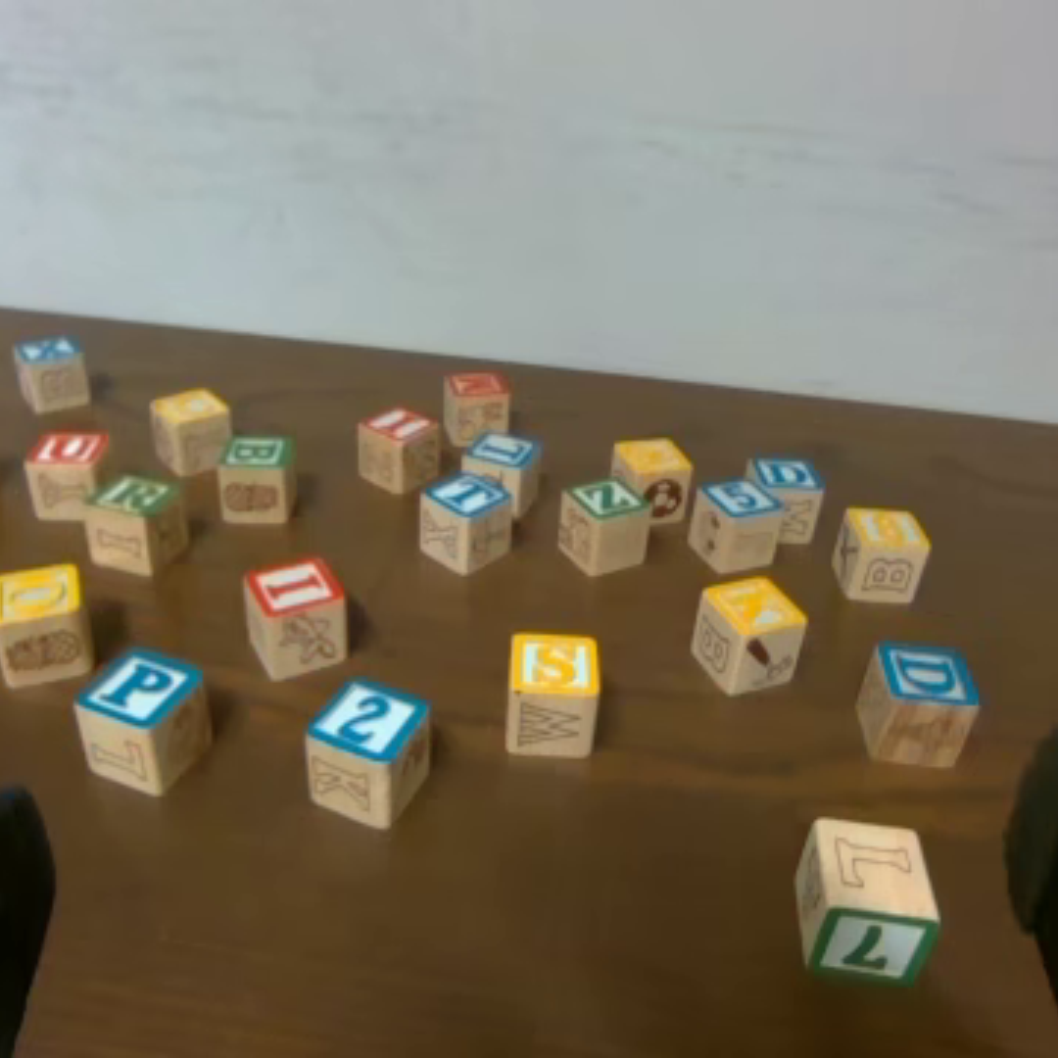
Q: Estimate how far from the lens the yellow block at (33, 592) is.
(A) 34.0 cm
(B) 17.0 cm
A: A
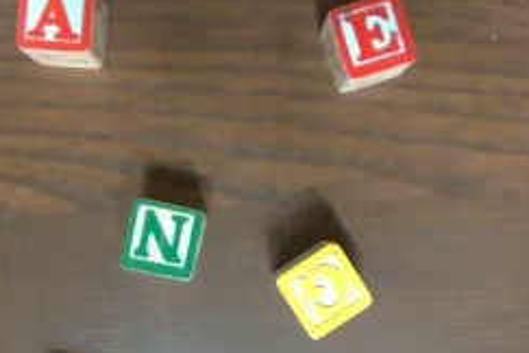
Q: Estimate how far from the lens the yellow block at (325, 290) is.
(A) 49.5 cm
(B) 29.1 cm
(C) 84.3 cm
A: B
